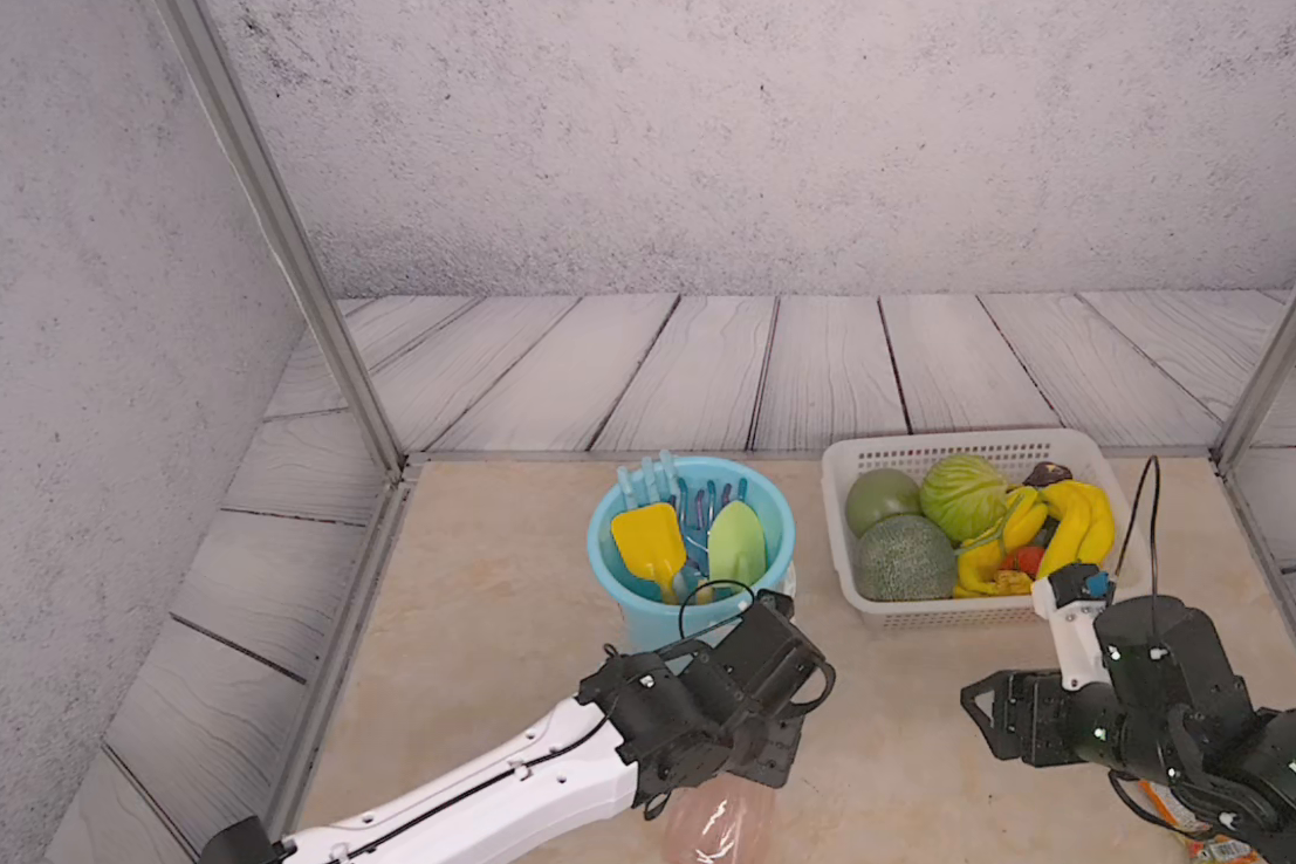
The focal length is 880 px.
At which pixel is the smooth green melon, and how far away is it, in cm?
(875, 494), 109.0 cm
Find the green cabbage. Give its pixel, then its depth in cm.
(964, 496), 100.7 cm
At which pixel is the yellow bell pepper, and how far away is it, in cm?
(981, 570), 104.0 cm
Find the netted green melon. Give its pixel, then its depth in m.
(899, 556), 0.973 m
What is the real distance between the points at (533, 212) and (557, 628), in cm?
48.2
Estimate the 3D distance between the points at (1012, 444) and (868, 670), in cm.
34.8
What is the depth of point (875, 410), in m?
1.216
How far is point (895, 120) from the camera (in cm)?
92.2
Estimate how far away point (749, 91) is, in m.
0.904
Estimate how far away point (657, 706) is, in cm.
54.4
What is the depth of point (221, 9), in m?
0.839
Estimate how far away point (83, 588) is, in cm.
70.8
